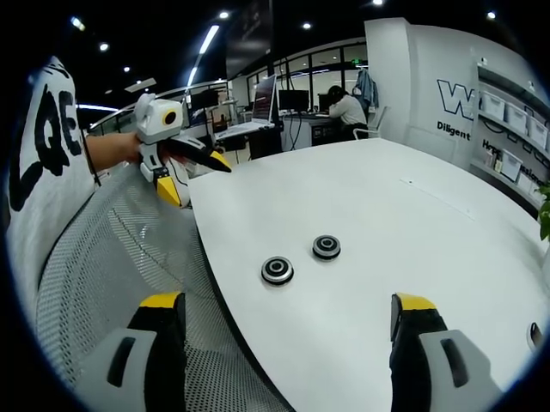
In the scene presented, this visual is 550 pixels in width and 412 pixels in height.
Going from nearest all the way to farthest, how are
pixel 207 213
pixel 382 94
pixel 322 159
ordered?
pixel 207 213 < pixel 322 159 < pixel 382 94

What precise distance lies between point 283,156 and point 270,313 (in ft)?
2.024

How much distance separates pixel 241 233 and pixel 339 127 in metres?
2.241

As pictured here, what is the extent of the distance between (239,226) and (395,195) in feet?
1.294

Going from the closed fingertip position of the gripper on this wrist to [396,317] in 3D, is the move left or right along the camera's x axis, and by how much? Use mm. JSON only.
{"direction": "right", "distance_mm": 60}

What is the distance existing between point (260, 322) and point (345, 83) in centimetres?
389.7

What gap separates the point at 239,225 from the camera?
13.85 inches

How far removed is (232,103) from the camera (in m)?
3.319

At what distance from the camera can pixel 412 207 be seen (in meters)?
0.362

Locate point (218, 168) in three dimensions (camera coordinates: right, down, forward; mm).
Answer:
(-106, -70, 281)

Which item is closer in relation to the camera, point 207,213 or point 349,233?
point 349,233

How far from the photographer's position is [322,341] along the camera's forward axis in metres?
0.162

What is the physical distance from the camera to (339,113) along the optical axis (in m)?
1.871

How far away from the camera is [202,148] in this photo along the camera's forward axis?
26.8 cm

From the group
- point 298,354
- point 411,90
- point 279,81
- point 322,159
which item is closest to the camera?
point 298,354

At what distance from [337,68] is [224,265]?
4.068 m

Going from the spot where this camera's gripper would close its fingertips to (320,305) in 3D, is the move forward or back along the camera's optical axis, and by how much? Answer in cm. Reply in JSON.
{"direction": "forward", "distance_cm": 7.7}

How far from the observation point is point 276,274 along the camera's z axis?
0.229m

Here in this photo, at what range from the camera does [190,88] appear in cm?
354.5

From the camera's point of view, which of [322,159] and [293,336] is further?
[322,159]

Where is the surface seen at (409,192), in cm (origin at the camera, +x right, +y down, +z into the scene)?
(35.5, -5.1, 42.1)

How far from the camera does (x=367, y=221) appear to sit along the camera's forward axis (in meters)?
0.335

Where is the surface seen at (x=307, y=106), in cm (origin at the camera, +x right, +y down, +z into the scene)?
(39.1, -169.7, 260.0)

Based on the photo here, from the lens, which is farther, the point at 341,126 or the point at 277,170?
the point at 341,126

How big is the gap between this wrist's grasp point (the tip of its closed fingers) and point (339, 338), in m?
0.109

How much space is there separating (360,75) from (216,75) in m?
3.675

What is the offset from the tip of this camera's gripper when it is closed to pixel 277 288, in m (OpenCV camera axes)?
(-0.012, 0.044, 0.104)
